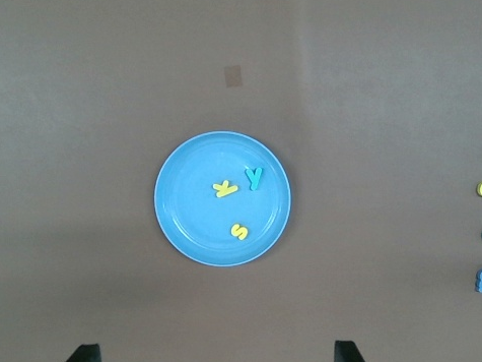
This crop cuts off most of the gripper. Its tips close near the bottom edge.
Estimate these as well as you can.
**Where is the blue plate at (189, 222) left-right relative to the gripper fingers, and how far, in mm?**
Estimate: 74 mm to the left.

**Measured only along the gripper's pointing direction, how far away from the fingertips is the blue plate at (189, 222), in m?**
Around 0.431 m to go.

